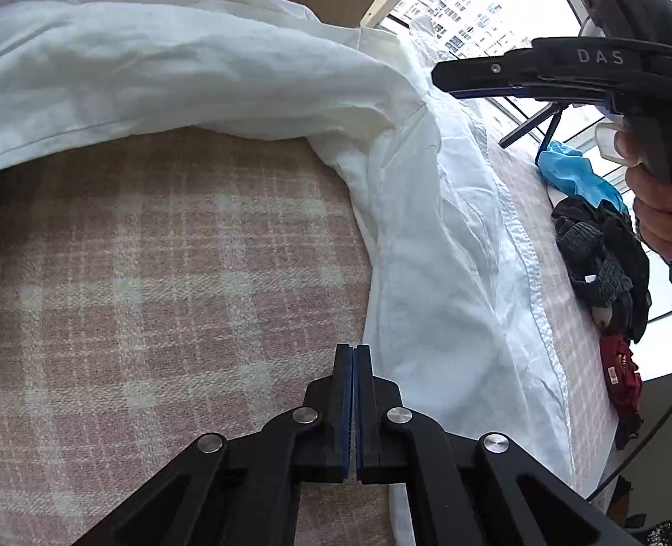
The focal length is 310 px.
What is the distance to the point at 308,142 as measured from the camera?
18.1 cm

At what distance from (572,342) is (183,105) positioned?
47.6 centimetres

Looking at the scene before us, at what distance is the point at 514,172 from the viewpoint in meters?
0.404

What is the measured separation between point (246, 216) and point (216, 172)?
0.095ft

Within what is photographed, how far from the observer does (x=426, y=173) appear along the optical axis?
14.4 centimetres

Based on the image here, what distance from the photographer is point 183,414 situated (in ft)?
0.318

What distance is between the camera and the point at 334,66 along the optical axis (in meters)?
0.126

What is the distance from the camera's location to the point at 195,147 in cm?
13.8

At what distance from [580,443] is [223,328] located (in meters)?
0.449

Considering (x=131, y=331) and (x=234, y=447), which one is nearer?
(x=234, y=447)

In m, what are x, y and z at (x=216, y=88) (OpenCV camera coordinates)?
(-0.052, -0.078, 0.108)

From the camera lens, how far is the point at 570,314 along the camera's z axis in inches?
13.56

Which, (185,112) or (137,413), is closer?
(137,413)

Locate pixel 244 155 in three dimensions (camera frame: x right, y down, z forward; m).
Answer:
(-0.050, -0.063, 0.152)

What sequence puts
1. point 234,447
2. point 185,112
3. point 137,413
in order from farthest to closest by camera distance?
point 185,112
point 137,413
point 234,447

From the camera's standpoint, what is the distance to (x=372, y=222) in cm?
16.5

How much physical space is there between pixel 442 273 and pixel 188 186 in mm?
126

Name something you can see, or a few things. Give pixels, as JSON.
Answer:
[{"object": "double-stitched hem", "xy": [537, 293]}]
